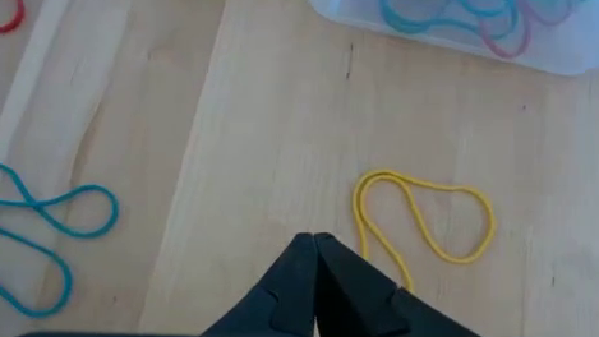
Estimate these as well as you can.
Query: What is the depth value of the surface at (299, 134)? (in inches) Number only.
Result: 8.5
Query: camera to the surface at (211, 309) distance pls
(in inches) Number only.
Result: 7.4
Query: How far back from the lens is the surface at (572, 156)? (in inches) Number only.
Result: 9.3
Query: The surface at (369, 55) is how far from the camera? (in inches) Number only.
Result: 9.2
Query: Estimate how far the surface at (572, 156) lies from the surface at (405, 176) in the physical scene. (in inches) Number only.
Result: 3.8
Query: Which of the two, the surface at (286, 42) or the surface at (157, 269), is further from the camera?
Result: surface at (286, 42)
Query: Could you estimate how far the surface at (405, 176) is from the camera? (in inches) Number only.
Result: 8.6
